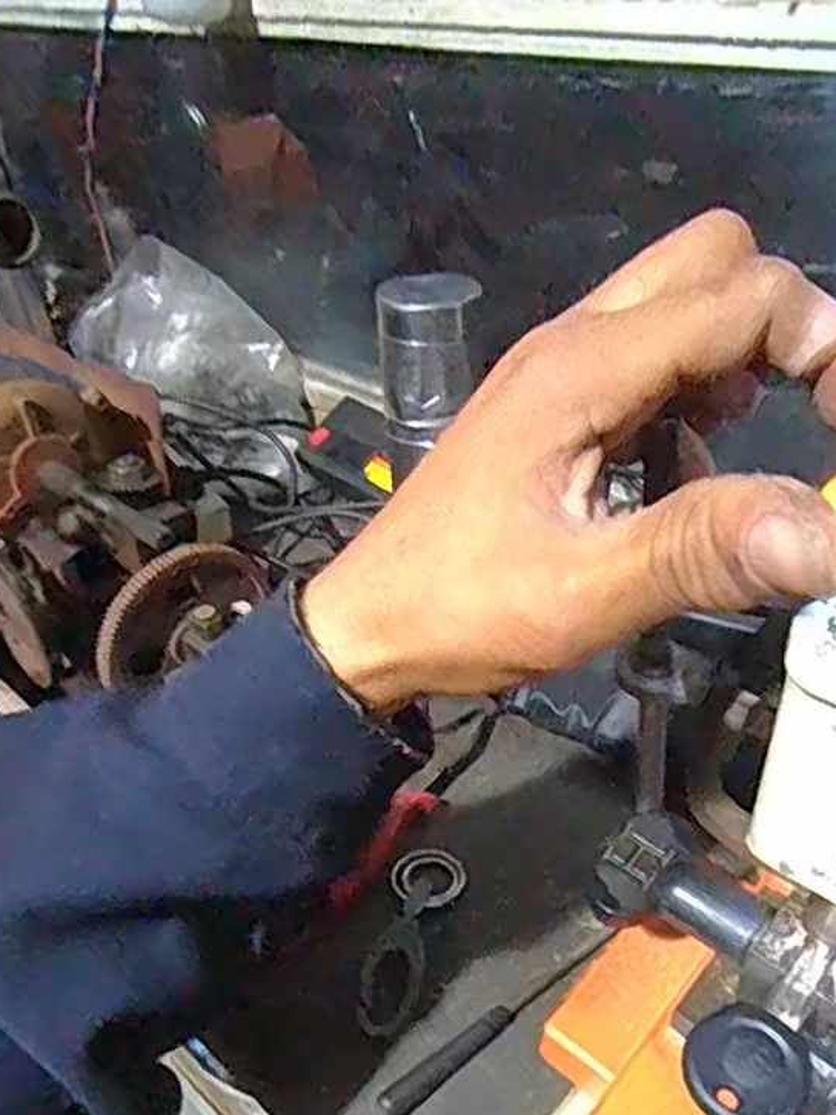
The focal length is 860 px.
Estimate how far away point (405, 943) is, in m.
0.36
